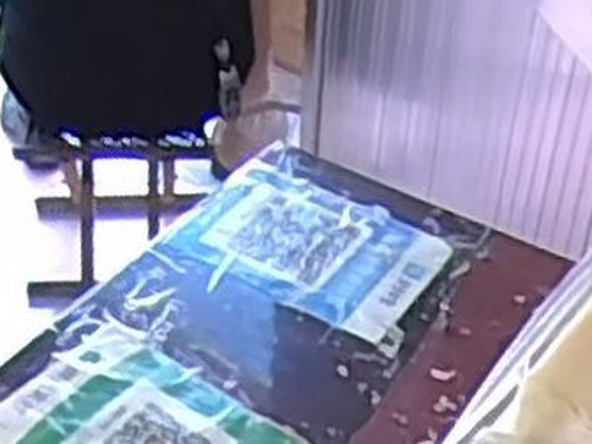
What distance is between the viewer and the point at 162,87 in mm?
1817

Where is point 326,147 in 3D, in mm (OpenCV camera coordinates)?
(51, -124, 2071)

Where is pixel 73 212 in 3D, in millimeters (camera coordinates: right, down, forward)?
(-368, -16, 2063)

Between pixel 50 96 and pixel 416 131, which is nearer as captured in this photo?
pixel 50 96

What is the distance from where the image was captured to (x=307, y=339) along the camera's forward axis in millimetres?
881

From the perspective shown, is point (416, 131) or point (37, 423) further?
point (416, 131)

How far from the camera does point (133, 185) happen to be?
2.05m

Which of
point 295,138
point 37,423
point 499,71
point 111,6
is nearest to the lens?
point 37,423

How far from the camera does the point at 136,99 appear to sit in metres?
1.82

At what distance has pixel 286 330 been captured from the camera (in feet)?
2.90

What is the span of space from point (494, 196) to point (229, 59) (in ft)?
1.88

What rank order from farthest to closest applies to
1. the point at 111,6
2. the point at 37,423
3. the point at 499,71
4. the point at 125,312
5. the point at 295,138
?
the point at 295,138 > the point at 499,71 > the point at 111,6 > the point at 125,312 > the point at 37,423

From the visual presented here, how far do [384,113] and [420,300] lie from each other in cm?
111.0

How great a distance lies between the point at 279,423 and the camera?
818 mm

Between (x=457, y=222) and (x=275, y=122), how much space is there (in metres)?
1.24

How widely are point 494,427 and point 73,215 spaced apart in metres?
1.49

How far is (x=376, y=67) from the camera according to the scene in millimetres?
1933

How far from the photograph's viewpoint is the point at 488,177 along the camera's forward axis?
82.71 inches

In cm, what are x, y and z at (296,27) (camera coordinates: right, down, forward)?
(0.2, -32.3, 207.3)

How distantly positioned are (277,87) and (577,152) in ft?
1.70

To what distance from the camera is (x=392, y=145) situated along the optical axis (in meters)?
2.06

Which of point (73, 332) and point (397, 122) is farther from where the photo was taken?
point (397, 122)

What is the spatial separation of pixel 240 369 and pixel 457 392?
0.494ft
